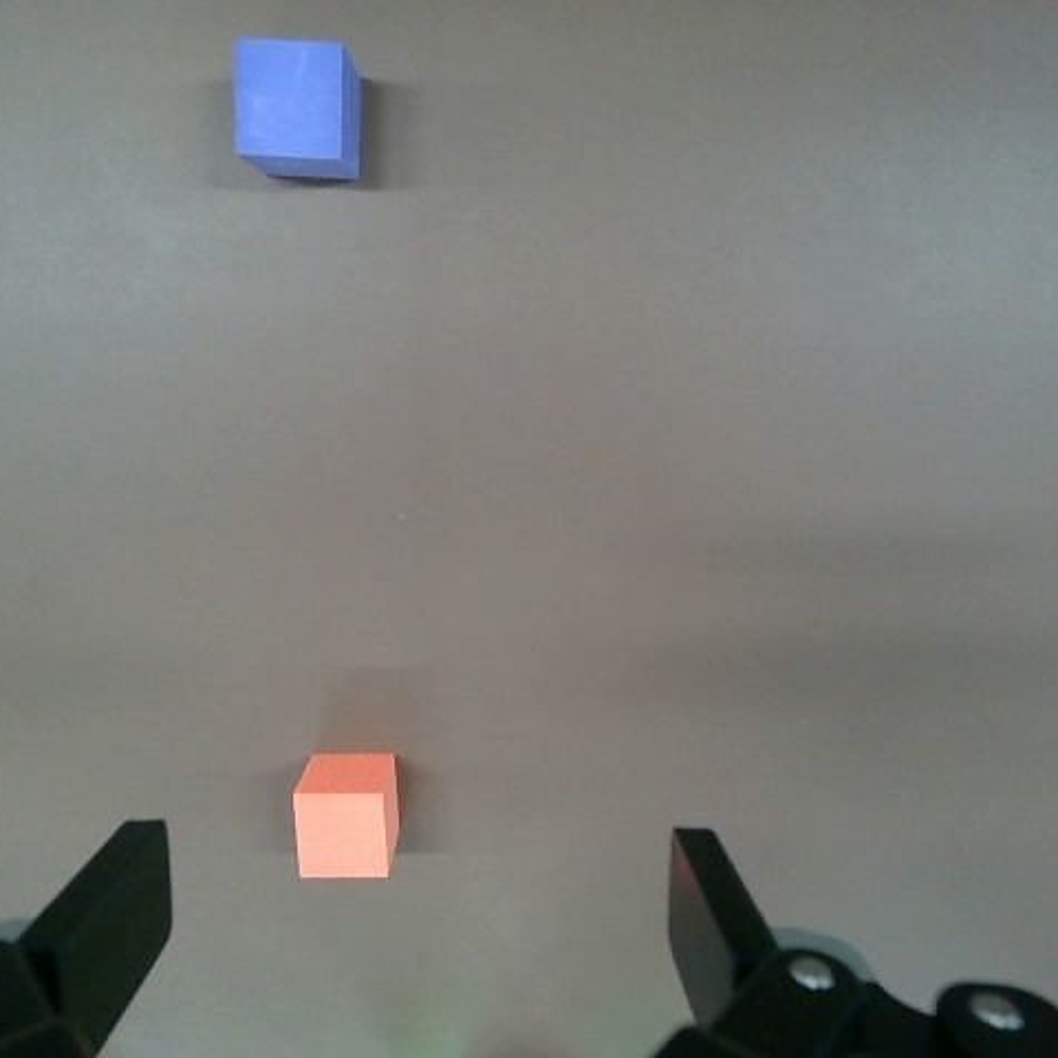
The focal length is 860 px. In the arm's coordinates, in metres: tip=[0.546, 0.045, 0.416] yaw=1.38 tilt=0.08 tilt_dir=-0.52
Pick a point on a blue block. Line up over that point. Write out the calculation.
Blue block: at (294, 87)
Spot straight below the gripper: (477, 501)
Error right in the picture ≈ -0.096 m
Error up in the picture ≈ 0.242 m
Picture right, in the arm's axes = (cos(yaw), sin(yaw)) = (cos(1.38), sin(1.38)) = (0.190, 0.982)
Picture up, in the arm's axes = (-sin(yaw), cos(yaw)) = (-0.982, 0.190)
Move = error right × picture right + error up × picture up = -0.096 × (0.190, 0.982) + 0.242 × (-0.982, 0.190) = (-0.256, -0.048) m
Goal = tip + move = (0.546, 0.045) + (-0.256, -0.048) = (0.290, -0.003) m
Length of the move = √((-0.256)² + (-0.048)²) = 0.260 m
Lined up before the move (within 0.02 m)? 0.260 ≥ 0.02, so no
